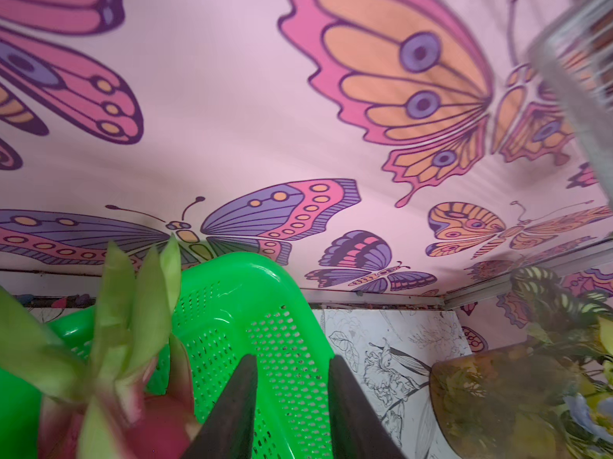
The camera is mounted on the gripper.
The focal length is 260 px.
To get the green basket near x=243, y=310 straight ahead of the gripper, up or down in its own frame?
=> Down
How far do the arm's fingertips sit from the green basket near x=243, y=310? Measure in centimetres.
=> Roughly 20.6cm
